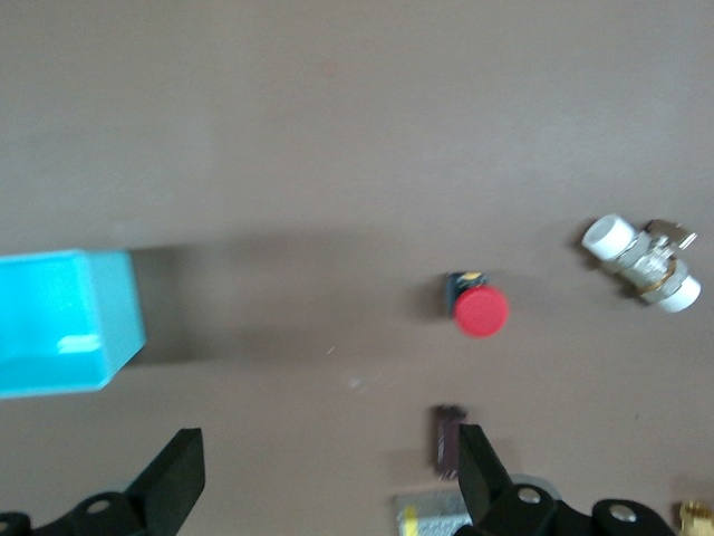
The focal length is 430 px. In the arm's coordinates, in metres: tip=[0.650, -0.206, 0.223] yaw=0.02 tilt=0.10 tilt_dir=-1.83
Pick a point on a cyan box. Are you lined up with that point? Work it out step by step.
Cyan box: at (70, 312)
Going straight down, the gripper lands at: (356, 292)
Error right in the image ≈ -0.272 m
Error up in the image ≈ -0.017 m
Image right, in the arm's axes = (cos(yaw), sin(yaw)) = (cos(0.02), sin(0.02)) = (1.000, 0.020)
Image up, in the arm's axes = (-sin(yaw), cos(yaw)) = (-0.020, 1.000)
Move = error right × image right + error up × image up = -0.272 × (1.000, 0.020) + (-0.017) × (-0.020, 1.000) = (-0.272, -0.022) m
Target = tip + move = (0.650, -0.206) + (-0.272, -0.022) = (0.378, -0.228) m
Length of the move = √((-0.272)² + (-0.022)²) = 0.273 m
Lined up (within 0.02 m)? 0.273 ≥ 0.02, so no
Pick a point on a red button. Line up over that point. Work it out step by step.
Red button: at (482, 306)
Going straight down, the gripper lands at: (356, 292)
Error right in the image ≈ 0.096 m
Error up in the image ≈ 0.007 m (as if seen from straight overhead; perspective puts the point's pixel below the landing spot)
Image right, in the arm's axes = (cos(yaw), sin(yaw)) = (cos(0.02), sin(0.02)) = (1.000, 0.020)
Image up, in the arm's axes = (-sin(yaw), cos(yaw)) = (-0.020, 1.000)
Move = error right × image right + error up × image up = 0.096 × (1.000, 0.020) + 0.007 × (-0.020, 1.000) = (0.096, 0.009) m
Target = tip + move = (0.650, -0.206) + (0.096, 0.009) = (0.746, -0.197) m
Length of the move = √(0.096² + 0.009²) = 0.096 m
Lined up before the move (within 0.02 m)? 0.096 ≥ 0.02, so no
